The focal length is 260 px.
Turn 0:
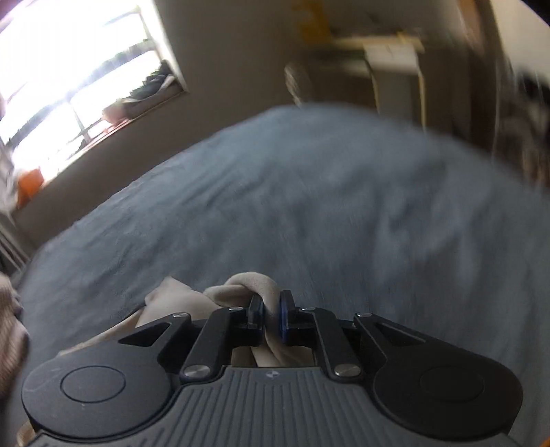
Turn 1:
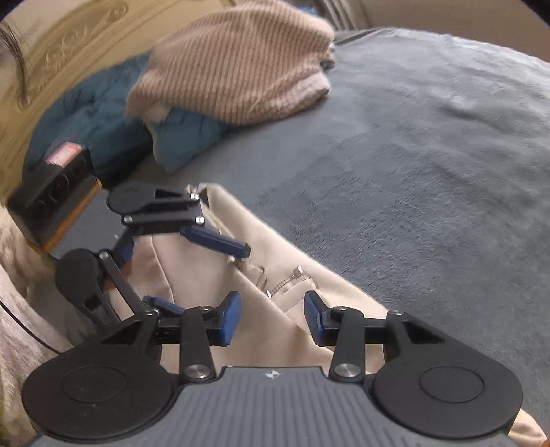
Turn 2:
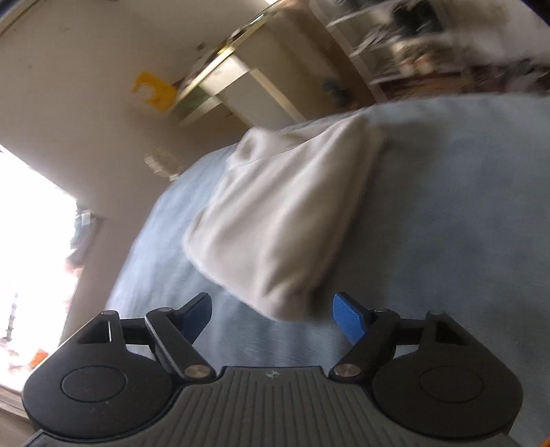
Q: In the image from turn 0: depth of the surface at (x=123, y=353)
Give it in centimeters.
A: 6.0
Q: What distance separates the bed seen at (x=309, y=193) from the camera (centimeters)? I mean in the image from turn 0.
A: 37.5
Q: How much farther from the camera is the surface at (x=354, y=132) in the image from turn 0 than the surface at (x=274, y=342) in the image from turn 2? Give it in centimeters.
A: 23.7
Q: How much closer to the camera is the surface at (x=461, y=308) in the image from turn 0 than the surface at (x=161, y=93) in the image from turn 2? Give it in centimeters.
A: 100.2
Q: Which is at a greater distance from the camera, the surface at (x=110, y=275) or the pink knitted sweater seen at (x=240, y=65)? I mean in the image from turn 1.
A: pink knitted sweater seen at (x=240, y=65)
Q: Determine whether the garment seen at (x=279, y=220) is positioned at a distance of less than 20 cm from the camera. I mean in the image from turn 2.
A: No
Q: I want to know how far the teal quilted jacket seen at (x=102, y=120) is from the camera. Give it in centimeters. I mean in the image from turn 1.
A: 63.5
